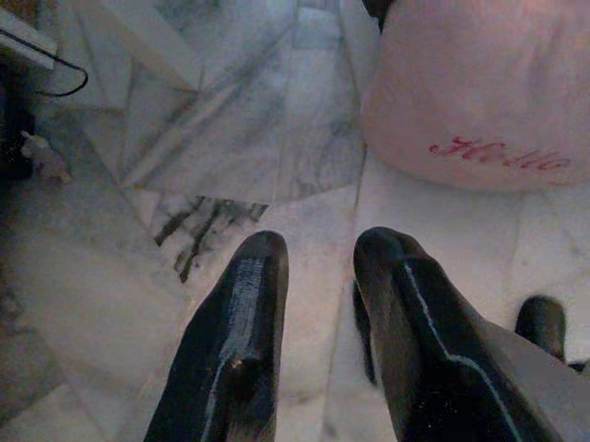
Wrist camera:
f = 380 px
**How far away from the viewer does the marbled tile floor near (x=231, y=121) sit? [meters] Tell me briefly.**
It's 0.668 metres away.

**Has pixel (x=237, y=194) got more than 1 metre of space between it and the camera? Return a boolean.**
False

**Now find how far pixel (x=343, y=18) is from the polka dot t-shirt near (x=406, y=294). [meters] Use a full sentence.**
The camera can't see the polka dot t-shirt from here.

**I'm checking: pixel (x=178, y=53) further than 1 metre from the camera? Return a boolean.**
False

